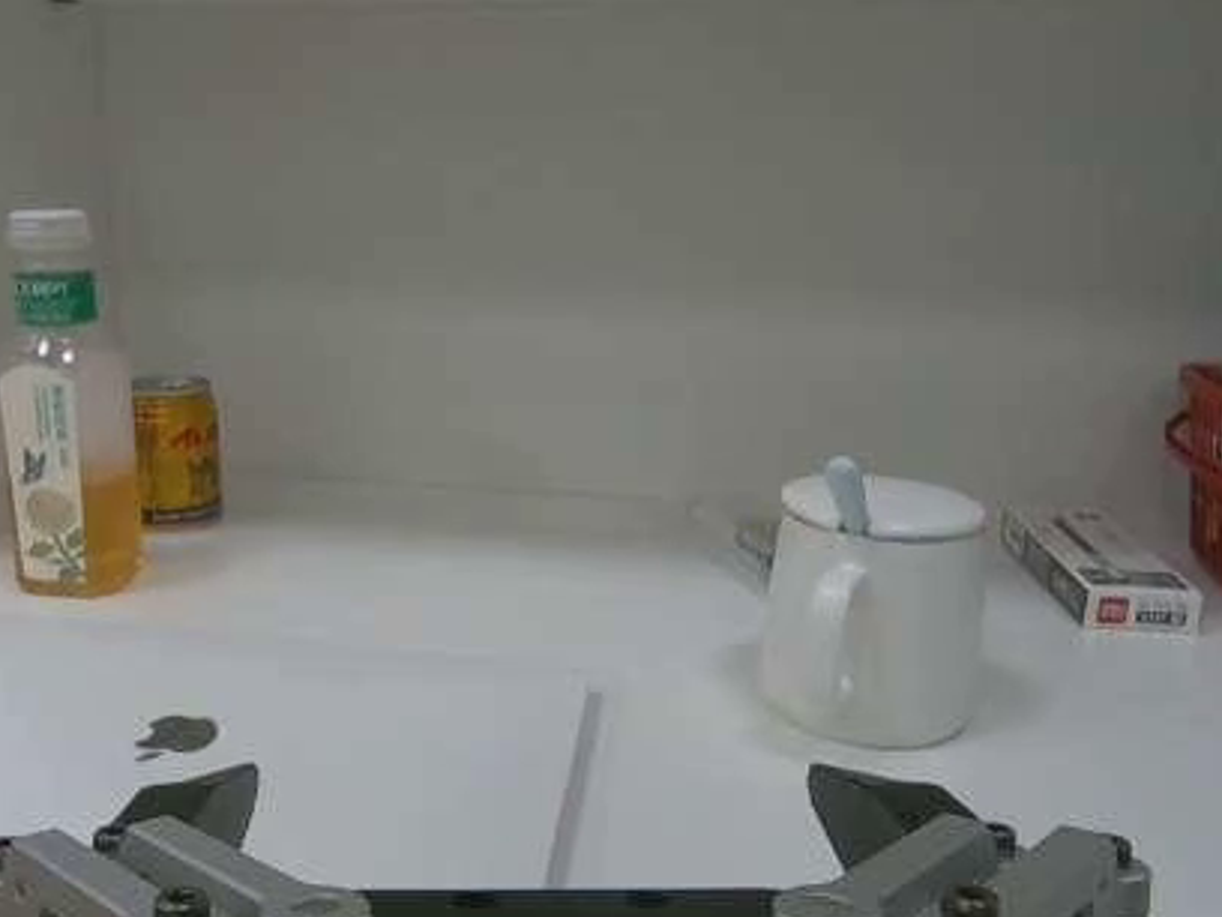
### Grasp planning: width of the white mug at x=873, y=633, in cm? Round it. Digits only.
8

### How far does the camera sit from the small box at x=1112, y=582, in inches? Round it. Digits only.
24

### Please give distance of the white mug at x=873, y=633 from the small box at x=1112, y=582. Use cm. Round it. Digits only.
22

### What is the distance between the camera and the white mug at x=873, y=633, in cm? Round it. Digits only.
47

